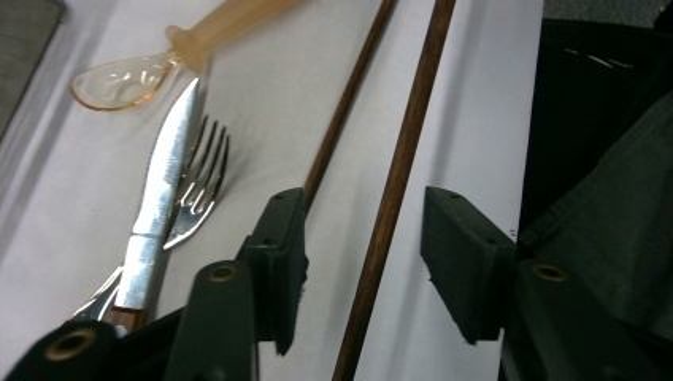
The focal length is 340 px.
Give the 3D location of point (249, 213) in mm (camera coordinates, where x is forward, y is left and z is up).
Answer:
(156, 38, -11)

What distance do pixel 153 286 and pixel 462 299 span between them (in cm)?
13.1

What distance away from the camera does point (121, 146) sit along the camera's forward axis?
6.57 inches

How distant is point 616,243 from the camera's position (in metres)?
0.20

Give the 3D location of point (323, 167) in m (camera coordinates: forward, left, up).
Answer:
(0.159, 0.005, 0.010)

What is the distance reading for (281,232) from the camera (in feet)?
0.25

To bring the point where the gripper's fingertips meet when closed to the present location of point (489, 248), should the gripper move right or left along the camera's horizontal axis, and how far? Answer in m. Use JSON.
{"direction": "right", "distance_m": 0.021}

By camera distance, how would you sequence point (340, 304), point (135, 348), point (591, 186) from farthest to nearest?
point (591, 186) → point (340, 304) → point (135, 348)

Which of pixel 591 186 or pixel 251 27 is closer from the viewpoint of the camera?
pixel 251 27

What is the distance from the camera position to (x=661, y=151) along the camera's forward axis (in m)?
0.21

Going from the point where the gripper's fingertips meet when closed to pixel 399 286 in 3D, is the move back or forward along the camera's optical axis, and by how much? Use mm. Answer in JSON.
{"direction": "forward", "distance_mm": 33}

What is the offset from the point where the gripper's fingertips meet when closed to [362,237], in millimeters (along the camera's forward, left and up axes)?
(39, -2, -14)

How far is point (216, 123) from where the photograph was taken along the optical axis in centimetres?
16.7

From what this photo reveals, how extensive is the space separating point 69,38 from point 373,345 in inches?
8.62

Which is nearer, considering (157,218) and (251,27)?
(157,218)

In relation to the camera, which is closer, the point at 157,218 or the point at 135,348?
the point at 135,348

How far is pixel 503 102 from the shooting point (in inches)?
6.42

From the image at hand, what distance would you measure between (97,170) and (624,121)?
30.6cm

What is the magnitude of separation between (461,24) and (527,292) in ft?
0.51

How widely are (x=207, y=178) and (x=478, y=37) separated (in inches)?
5.93

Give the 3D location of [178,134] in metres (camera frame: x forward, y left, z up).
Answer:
(0.164, 0.075, 0.027)

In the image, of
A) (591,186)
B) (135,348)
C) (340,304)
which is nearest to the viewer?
(135,348)

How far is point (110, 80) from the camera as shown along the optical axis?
0.577ft

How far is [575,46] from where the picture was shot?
317 mm

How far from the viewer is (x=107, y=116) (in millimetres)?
171

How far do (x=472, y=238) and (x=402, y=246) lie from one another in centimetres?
7.6

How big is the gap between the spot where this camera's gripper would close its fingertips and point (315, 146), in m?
0.06
